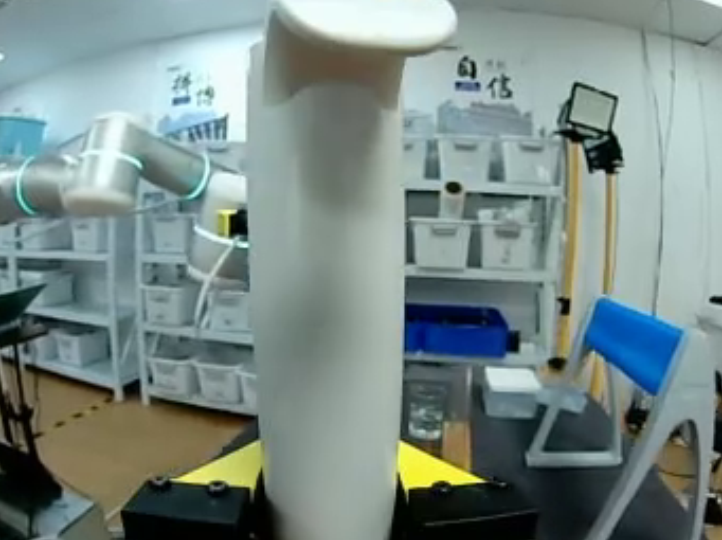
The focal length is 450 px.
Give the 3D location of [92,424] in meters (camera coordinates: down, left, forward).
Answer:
(0.890, 1.542, 2.129)

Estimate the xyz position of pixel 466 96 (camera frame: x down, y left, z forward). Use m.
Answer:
(-1.074, -0.664, 2.573)

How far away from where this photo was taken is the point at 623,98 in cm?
237.9

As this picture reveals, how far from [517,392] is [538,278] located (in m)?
1.407

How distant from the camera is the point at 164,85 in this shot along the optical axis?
115.41 inches

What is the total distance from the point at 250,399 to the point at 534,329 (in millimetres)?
1727

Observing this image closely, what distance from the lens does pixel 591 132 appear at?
6.026 ft

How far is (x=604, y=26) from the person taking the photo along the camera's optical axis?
2368 millimetres

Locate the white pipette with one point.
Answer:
(329,276)

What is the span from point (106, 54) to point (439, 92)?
2764 millimetres

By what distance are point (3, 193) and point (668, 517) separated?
128.1 cm

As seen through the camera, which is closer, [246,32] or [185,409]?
[185,409]

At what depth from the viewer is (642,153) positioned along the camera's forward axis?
2.371 m

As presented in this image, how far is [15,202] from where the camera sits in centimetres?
70.2

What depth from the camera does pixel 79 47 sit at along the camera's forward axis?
9.308 feet

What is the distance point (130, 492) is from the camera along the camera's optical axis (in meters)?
1.552

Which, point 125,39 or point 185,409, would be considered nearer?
point 185,409

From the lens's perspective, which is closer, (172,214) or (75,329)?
(172,214)
